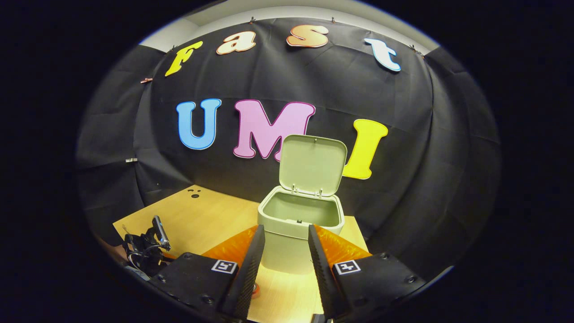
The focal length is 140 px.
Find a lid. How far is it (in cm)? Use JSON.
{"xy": [314, 155], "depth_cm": 41.5}
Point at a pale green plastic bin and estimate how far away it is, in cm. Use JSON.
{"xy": [299, 204], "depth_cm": 48.3}
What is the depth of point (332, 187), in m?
0.427
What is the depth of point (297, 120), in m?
0.555
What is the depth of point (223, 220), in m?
0.604
